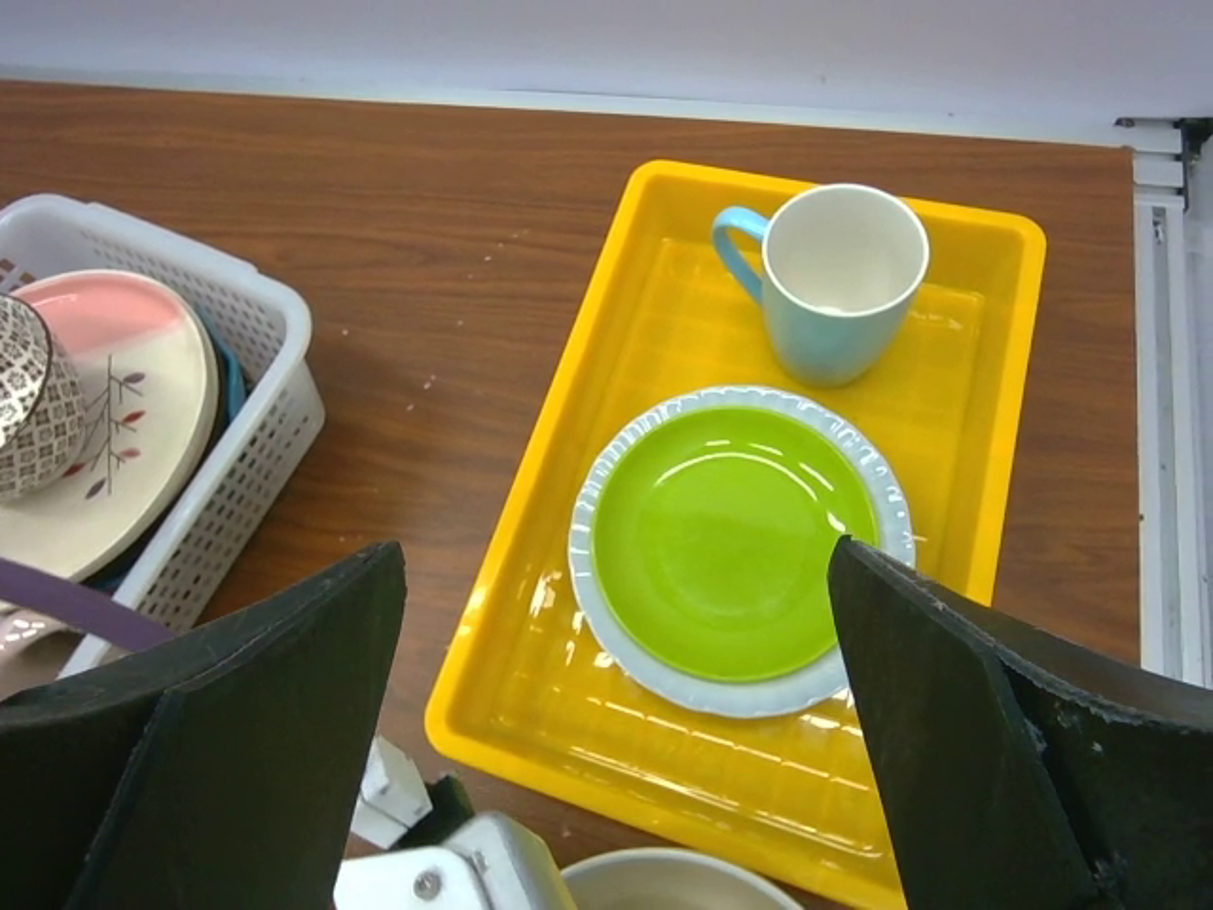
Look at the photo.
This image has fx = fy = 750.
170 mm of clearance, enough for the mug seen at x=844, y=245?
yes
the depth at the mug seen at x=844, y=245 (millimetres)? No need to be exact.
410 mm
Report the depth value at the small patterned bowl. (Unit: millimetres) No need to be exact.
340 mm
